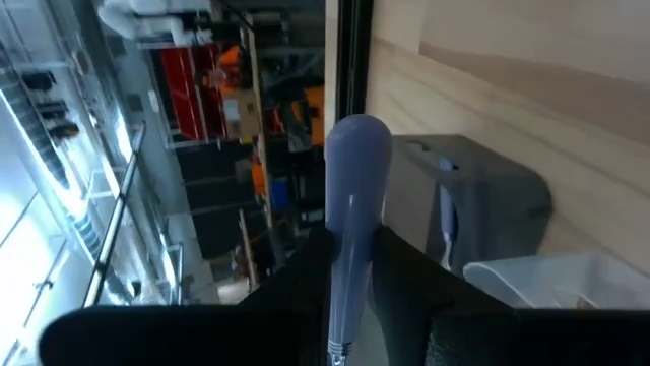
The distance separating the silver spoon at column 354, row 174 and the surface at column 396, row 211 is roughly 10.7 inches.
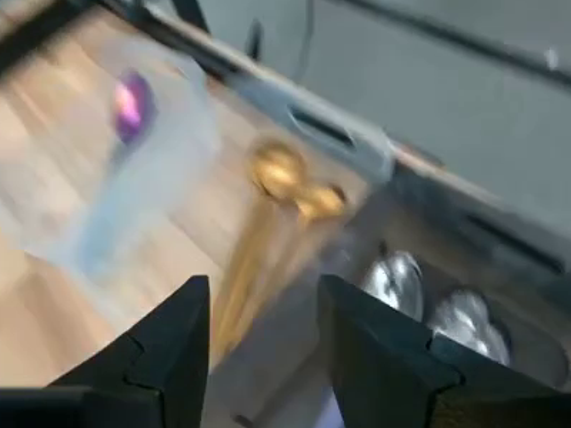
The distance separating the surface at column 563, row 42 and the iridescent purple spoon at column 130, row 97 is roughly 60.7 inches.
